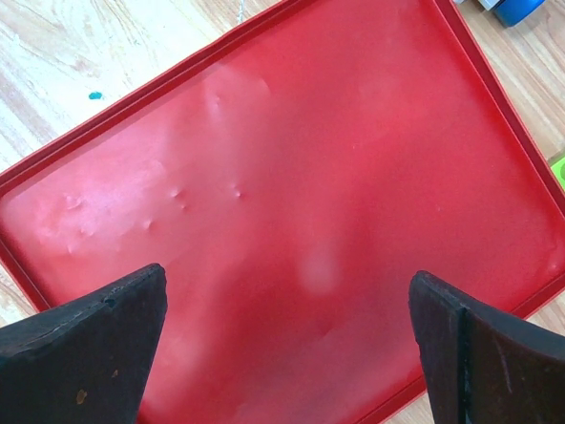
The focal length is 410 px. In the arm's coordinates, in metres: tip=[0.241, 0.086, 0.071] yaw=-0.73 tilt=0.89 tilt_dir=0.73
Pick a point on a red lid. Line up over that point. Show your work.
Red lid: at (317, 166)
Going straight down, the gripper lands at: (277, 263)
Gap right in the image ≈ 0.020 m
Gap up in the image ≈ 0.048 m
Image right, in the arm's axes = (cos(yaw), sin(yaw)) = (cos(-0.73), sin(-0.73)) = (0.745, -0.667)
Image up, in the arm's axes = (-sin(yaw), cos(yaw)) = (0.667, 0.745)
Move = gap right · image right + gap up · image up = 0.020 · (0.745, -0.667) + 0.048 · (0.667, 0.745) = (0.047, 0.022) m
Goal = tip + move = (0.241, 0.086) + (0.047, 0.022) = (0.288, 0.108) m
Length of the move = √(0.047² + 0.022²) = 0.052 m
Lined up already (within 0.02 m)? 0.052 ≥ 0.02, so no
